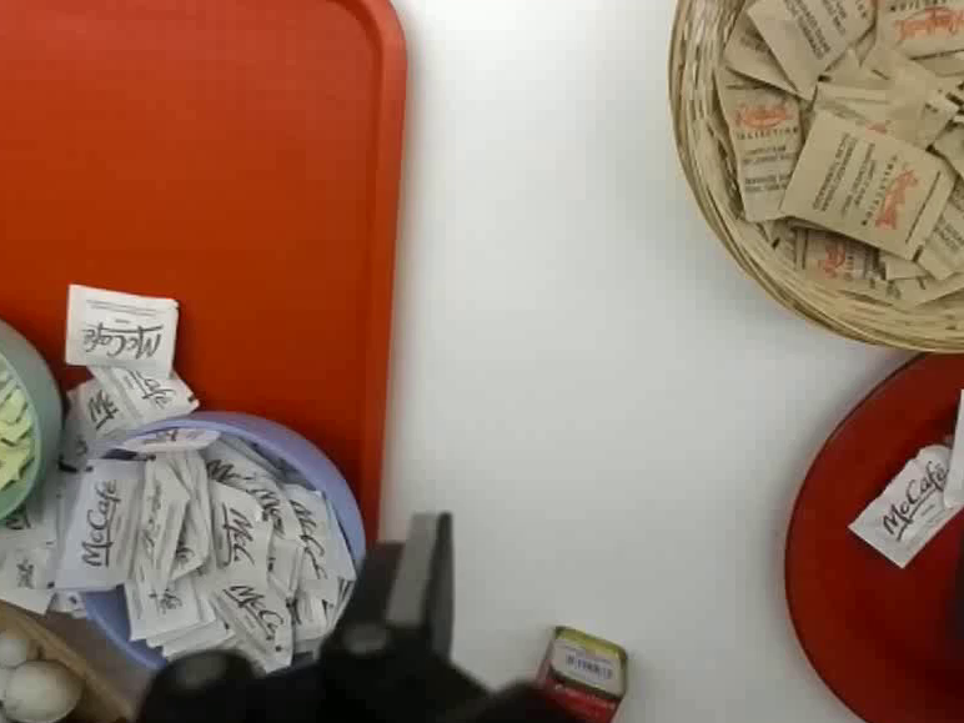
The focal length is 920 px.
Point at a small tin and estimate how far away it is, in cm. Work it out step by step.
Position in the image: (585, 669)
Opposite edges: (543, 659), (625, 694)
Size in the image = √((625 − 543)² + (694 − 659)²) = 89 px
True size ≈ 4.8 cm
Distance = focal length × true size ÷ size in the image = 920 × 4.8 ÷ 89 = 49.6 cm
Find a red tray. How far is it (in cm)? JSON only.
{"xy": [140, 189], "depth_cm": 48.1}
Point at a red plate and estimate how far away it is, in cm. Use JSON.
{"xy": [852, 601], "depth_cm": 48.6}
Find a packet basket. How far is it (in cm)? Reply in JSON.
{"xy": [763, 267], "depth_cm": 38.1}
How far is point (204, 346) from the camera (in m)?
0.508
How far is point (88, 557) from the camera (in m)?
0.483
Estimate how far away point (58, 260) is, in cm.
50.1
